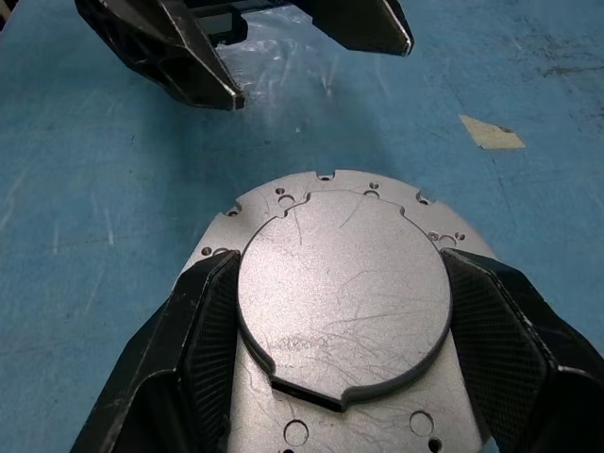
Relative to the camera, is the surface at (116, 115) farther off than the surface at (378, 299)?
Yes
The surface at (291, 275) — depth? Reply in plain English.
About 3.7 inches.
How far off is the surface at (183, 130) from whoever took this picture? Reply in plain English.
I'd say 7.7 inches.
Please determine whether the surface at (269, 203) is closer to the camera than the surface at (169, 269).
Yes
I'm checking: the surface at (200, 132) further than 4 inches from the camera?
Yes
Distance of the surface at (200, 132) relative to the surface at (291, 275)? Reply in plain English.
Close to 5.1 inches.
